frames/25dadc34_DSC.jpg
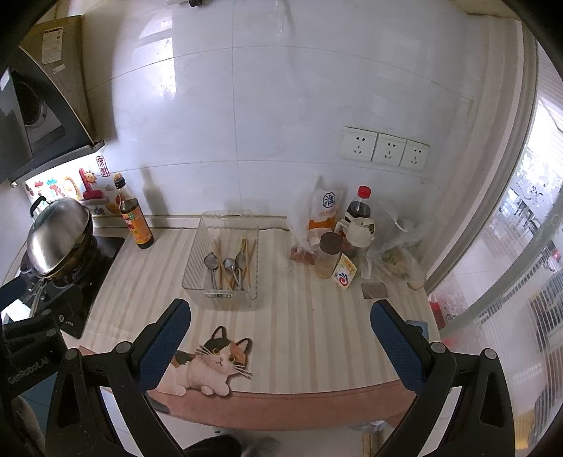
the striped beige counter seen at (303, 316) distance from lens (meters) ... 0.486
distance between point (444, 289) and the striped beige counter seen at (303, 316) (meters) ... 0.488
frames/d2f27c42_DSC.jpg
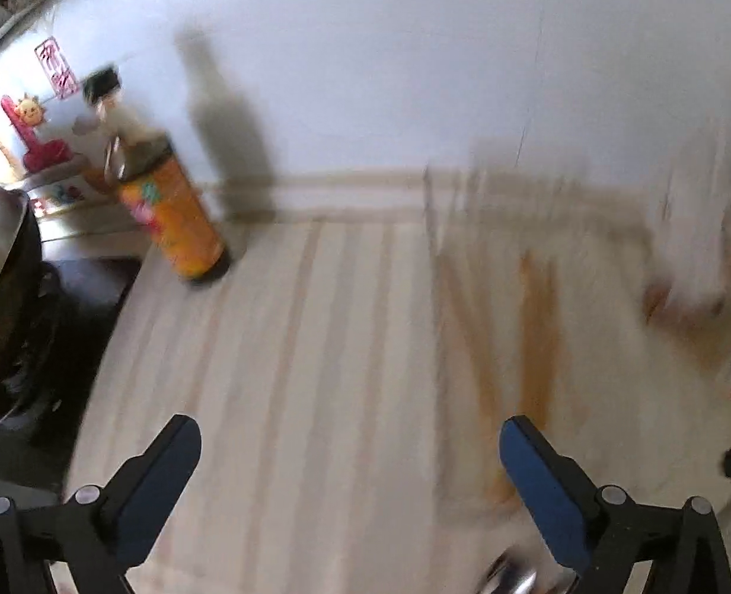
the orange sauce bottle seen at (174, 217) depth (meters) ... 0.281
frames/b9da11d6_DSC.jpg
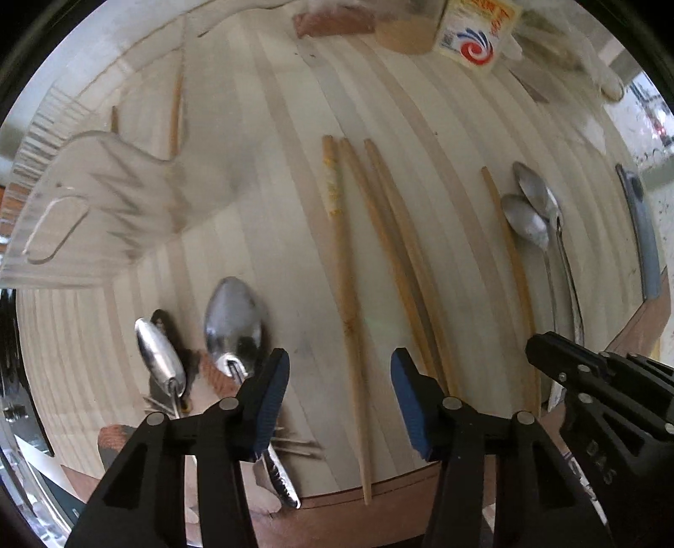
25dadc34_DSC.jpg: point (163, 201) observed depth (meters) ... 0.620
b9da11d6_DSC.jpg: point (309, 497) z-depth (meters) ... 0.129
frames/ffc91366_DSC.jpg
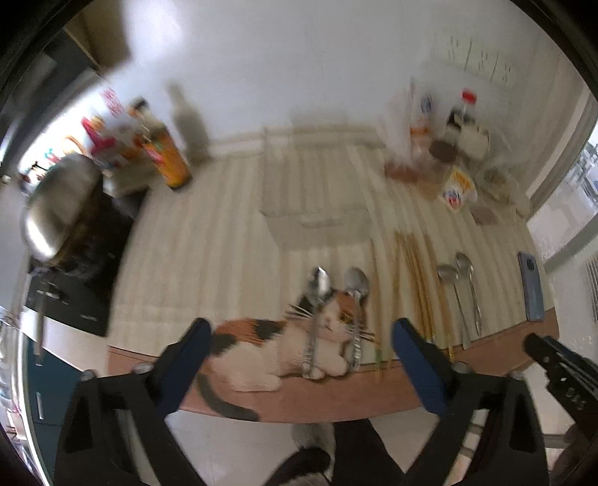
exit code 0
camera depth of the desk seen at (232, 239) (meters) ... 0.412
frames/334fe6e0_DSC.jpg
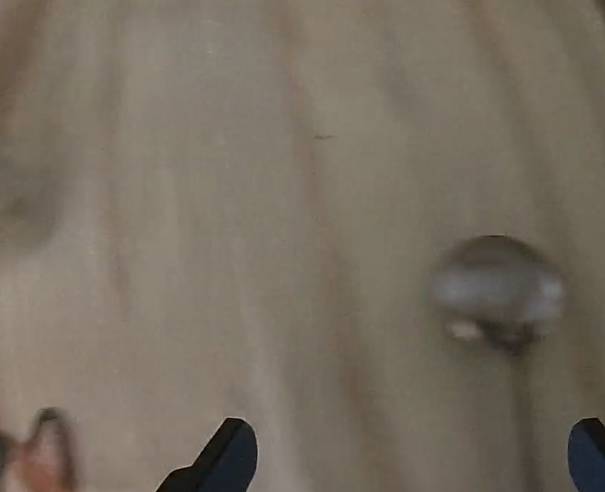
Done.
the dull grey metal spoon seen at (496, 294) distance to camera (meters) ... 0.138
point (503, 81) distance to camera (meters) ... 0.152
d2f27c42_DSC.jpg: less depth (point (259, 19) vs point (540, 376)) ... point (259, 19)
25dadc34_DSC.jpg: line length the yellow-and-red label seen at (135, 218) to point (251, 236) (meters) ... 0.359
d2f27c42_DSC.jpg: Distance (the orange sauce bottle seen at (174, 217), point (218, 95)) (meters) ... 0.126
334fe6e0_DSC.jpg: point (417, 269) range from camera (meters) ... 0.147
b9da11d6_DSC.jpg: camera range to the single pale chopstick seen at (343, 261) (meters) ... 0.138
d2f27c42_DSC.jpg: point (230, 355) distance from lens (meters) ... 0.318
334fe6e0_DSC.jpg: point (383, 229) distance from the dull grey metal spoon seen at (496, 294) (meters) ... 0.045
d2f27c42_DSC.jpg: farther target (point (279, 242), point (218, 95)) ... point (279, 242)
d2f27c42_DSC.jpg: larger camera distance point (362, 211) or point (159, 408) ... point (362, 211)
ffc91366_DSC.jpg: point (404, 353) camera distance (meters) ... 0.097
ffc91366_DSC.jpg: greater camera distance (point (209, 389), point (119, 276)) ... point (119, 276)
